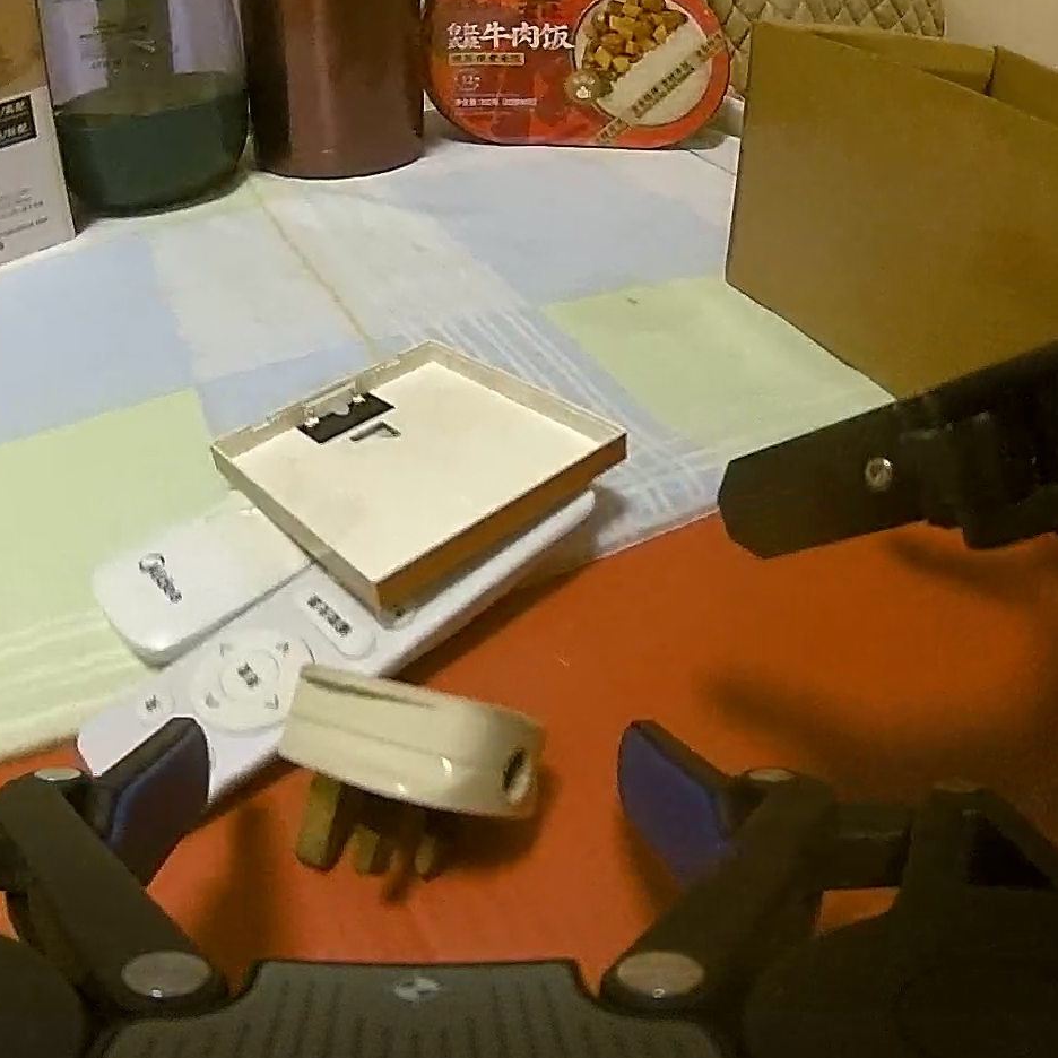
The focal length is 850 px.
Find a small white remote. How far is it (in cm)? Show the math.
Position in the image: (188, 579)
Opposite edges: (113, 629), (270, 522)
Span in the image = sqrt((270 - 113)^2 + (629 - 522)^2) = 190 px
True span ≈ 5.1 cm
Depth = focal length * true span / span in the image = 850 * 5.1 / 190 = 22.8 cm
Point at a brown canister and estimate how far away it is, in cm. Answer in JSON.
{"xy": [329, 24], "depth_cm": 42.1}
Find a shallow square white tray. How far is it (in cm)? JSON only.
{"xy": [421, 471], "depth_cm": 23.2}
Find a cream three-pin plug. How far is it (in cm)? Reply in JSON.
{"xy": [408, 740], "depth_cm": 14.6}
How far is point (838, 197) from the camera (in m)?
0.283
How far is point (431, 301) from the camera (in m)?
0.353
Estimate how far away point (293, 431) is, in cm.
26.0
